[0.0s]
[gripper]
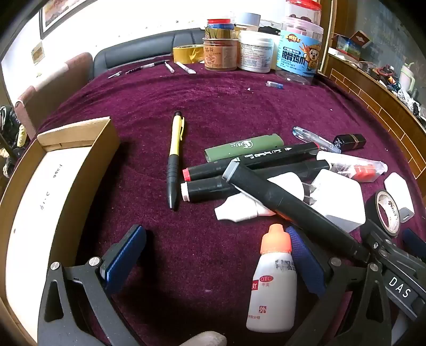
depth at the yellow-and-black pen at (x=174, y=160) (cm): 14
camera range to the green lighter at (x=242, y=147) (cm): 15
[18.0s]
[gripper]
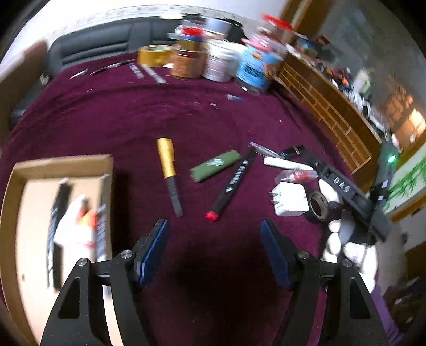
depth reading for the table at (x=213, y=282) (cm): 15
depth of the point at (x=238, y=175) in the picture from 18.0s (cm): 22
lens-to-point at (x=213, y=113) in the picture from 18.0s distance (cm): 30
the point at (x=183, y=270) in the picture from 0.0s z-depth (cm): 9
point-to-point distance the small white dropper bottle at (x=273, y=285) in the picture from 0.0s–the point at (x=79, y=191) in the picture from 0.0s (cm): 15
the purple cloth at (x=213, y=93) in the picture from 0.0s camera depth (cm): 24
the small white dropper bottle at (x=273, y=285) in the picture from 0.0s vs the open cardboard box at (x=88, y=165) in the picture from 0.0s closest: small white dropper bottle
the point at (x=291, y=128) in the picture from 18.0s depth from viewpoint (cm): 35
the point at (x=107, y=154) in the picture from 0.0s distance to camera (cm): 14
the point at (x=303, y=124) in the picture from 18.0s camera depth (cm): 37
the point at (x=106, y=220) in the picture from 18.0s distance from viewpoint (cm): 13
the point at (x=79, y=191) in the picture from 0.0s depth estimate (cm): 10
